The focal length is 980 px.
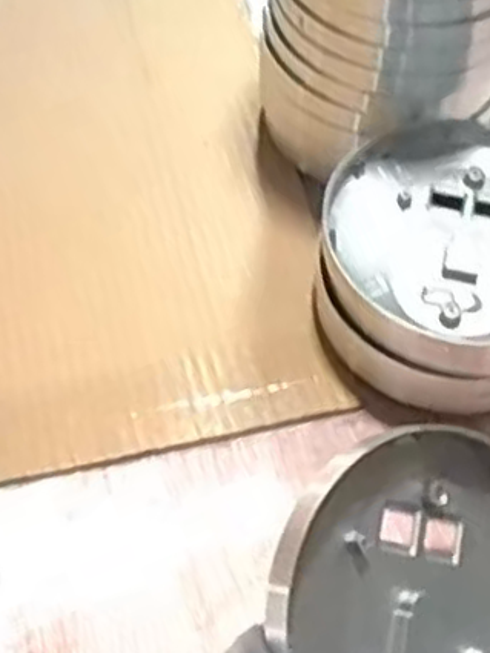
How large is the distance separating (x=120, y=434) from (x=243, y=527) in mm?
73

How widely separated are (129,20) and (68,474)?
1.037 feet

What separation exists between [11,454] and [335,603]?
17.3 cm

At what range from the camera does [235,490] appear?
0.450 m

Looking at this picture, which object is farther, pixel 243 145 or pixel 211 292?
pixel 243 145

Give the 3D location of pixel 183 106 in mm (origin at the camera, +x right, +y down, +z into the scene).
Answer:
(-36, -129, 590)

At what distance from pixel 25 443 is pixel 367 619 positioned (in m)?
0.182

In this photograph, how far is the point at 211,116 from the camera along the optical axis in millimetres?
584

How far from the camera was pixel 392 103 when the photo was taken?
511 mm

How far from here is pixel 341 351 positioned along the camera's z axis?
1.582 feet

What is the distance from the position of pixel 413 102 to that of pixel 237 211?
112mm

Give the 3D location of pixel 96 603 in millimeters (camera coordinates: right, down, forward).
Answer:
(-63, 118, 421)

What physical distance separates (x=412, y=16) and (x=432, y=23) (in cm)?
1.1

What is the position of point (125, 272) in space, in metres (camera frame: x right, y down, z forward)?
(-0.062, -0.028, 0.523)

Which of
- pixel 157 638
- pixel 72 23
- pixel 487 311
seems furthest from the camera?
pixel 72 23

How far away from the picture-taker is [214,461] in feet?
1.504

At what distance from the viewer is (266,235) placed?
0.532 meters

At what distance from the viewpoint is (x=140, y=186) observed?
1.829 ft

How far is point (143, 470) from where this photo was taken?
0.455 meters

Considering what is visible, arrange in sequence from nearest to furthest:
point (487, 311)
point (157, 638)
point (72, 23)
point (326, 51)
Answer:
point (157, 638), point (487, 311), point (326, 51), point (72, 23)

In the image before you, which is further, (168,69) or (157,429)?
(168,69)

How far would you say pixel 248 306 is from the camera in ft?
1.651

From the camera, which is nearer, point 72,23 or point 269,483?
point 269,483
